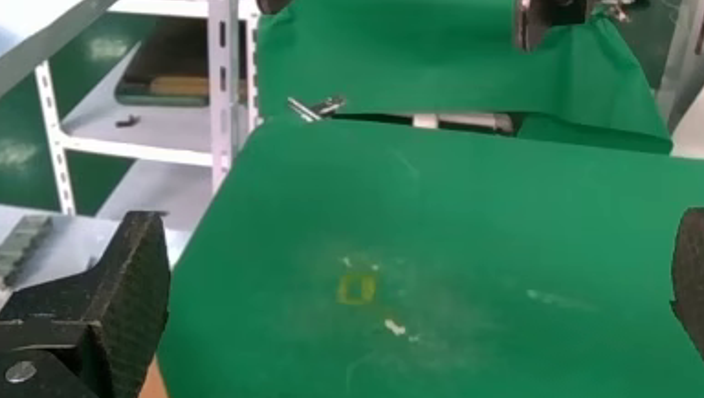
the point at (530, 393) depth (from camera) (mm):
595
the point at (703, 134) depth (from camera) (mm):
1906
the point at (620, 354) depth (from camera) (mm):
630
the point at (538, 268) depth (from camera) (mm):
712
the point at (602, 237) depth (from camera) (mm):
753
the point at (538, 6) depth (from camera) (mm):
266
